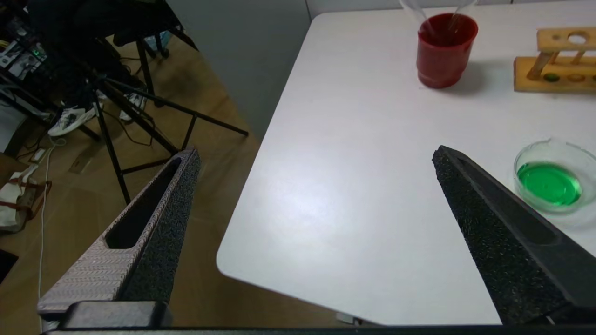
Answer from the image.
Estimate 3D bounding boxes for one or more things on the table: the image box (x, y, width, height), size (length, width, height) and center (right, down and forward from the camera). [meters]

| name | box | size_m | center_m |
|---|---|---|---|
| red plastic cup | [417, 13, 61, 75] | [0.086, 0.077, 0.096] | [0.234, -0.181, 0.483] |

